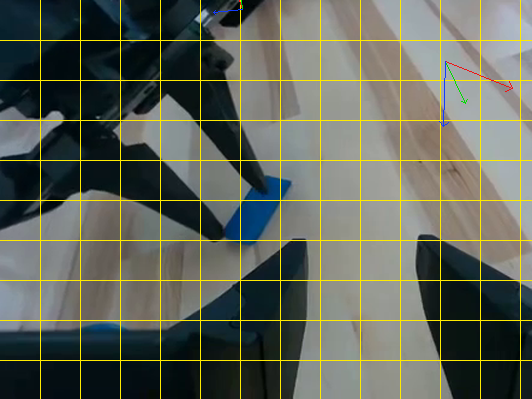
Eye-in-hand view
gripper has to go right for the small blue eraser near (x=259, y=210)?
nope
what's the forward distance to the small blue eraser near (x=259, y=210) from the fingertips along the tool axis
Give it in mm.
roughly 116mm
